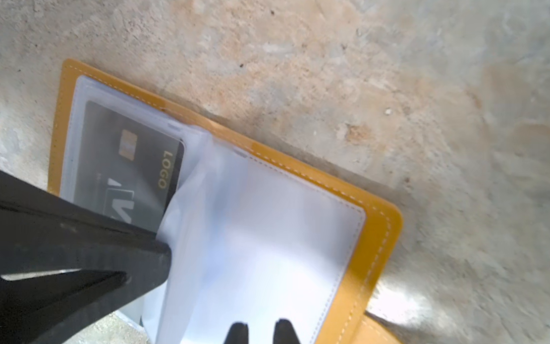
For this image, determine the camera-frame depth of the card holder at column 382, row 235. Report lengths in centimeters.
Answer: 12.6 centimeters.
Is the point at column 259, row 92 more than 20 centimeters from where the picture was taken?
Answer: No.
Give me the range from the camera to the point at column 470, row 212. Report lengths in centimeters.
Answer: 11.6 centimeters.
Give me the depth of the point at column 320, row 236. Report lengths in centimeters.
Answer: 13.3 centimeters.
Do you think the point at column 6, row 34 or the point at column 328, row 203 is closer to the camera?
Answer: The point at column 328, row 203.
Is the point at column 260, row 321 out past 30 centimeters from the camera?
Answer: No.
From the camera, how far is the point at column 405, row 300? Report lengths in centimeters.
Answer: 13.0 centimeters.
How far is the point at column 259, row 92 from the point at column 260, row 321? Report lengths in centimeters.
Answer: 8.9 centimeters.
